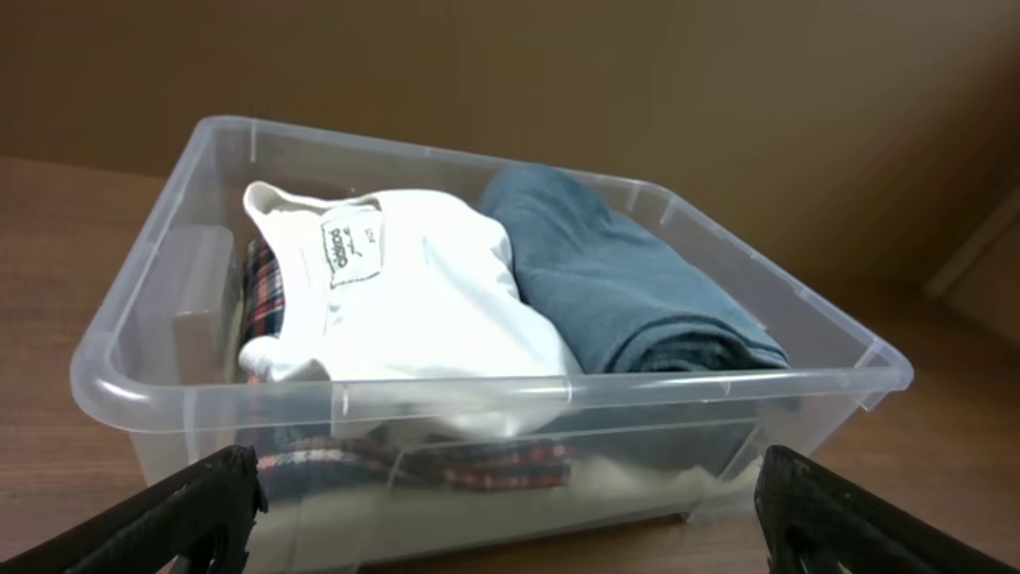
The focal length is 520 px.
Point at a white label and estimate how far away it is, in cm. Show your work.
Pixel: (353, 230)
Edges: (324, 252), (379, 245)
Span in pixels = √((379 − 324)² + (252 − 245)²) = 55 px
Physical span ≈ 2.9 cm
Depth = focal length × physical span / span in pixels = 520 × 2.9 / 55 = 27.4 cm
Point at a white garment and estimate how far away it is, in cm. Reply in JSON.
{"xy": [405, 310], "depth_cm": 23.8}
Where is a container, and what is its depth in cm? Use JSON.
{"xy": [698, 421], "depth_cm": 24.2}
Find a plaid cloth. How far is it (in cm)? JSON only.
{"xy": [309, 461], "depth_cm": 18.2}
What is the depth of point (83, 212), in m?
0.444
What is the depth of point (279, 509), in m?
0.197
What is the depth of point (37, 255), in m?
0.380
